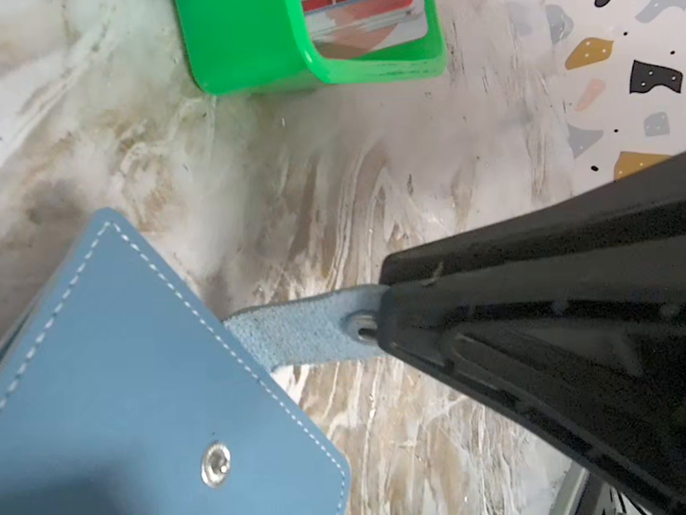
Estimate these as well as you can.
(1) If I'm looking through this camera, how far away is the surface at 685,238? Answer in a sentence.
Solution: In this image, the depth of the surface at 685,238 is roughly 10.7 cm.
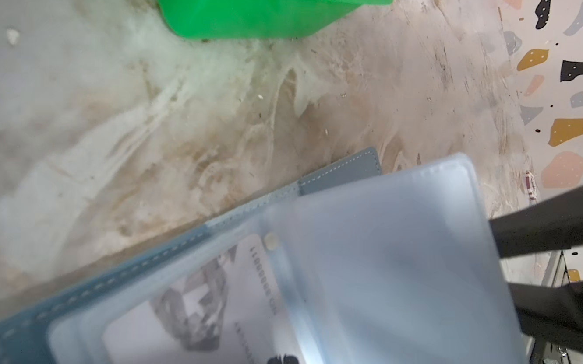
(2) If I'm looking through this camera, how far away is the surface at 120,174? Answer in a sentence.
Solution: In this image, the depth of the surface at 120,174 is roughly 8.2 cm.
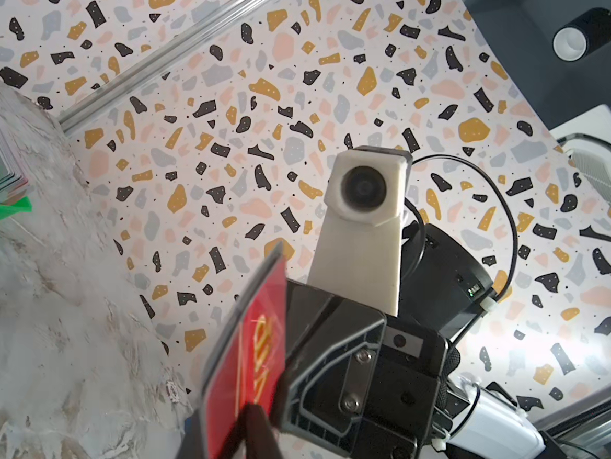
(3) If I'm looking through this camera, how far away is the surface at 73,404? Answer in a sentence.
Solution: In this image, the depth of the surface at 73,404 is roughly 34.1 cm.
